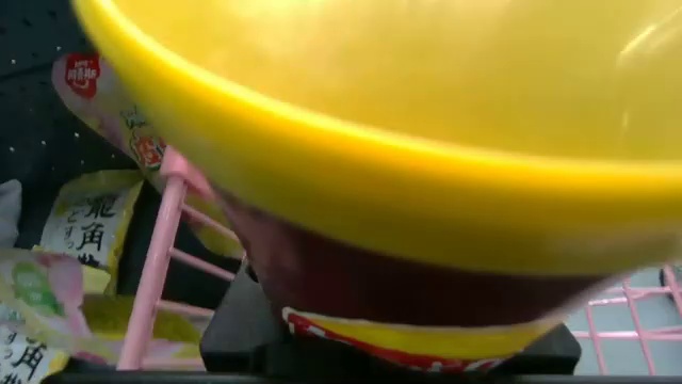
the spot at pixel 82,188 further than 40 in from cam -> No.
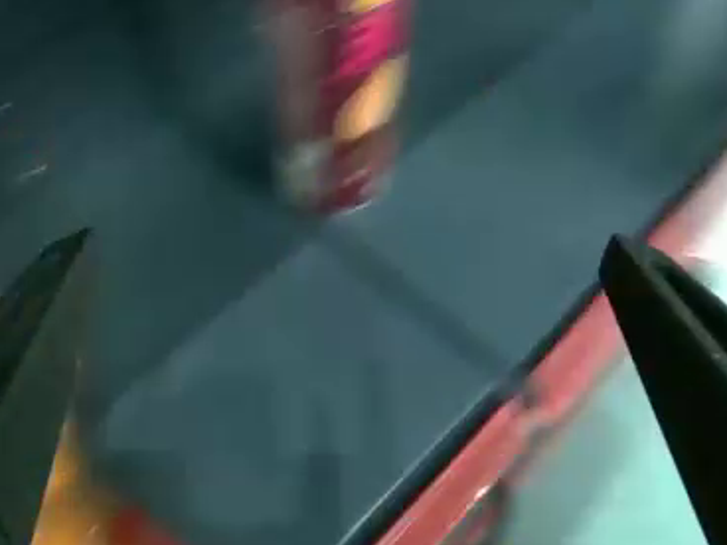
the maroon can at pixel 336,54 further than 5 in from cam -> Yes.
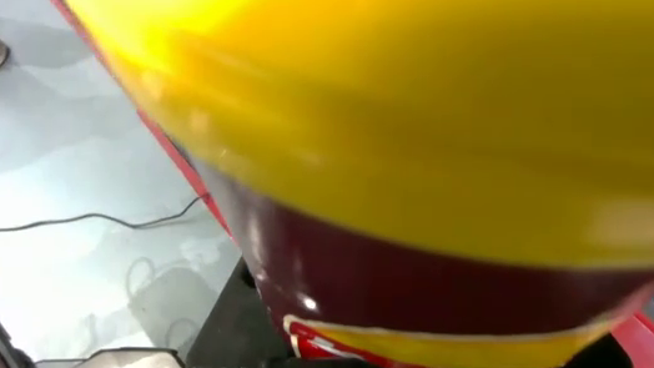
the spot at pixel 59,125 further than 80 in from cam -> No.
